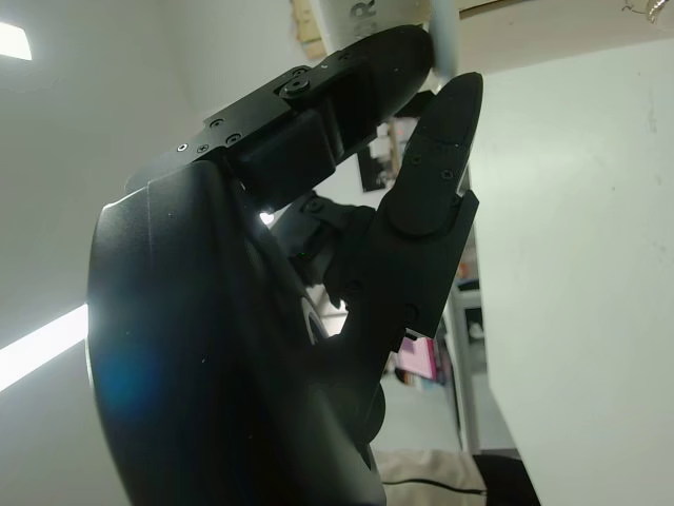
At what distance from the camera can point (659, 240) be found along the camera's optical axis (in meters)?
0.192

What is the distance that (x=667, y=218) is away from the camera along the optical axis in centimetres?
18.2

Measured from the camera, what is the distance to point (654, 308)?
0.206 metres

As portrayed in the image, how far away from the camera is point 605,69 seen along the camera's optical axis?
8.31 inches

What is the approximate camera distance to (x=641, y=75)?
17.9cm

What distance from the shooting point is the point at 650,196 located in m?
0.194

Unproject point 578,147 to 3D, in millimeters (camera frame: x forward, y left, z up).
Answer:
(262, -211, 83)

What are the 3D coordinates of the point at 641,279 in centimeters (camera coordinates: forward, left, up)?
(21.5, -21.9, -2.5)

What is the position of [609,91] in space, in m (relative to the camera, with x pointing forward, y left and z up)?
(0.211, -0.194, 0.106)

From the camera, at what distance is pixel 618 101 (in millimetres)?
204

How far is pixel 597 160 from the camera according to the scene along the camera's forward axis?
0.792ft

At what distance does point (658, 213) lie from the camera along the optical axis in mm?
189

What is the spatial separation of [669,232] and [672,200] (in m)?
0.020
